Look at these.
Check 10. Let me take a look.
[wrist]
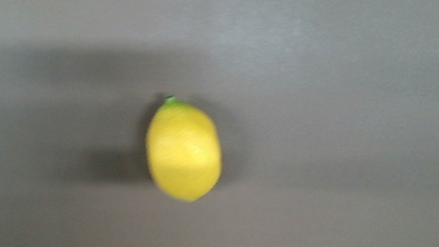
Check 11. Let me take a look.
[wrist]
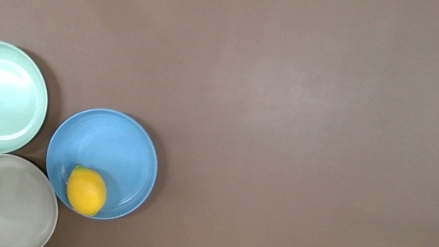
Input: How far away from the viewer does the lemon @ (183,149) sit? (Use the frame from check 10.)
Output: Looks like 26.1 cm.
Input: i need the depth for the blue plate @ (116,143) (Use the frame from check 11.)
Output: Looks like 58.3 cm.
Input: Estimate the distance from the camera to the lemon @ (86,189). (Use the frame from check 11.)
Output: The camera is 53.5 cm from the lemon @ (86,189).
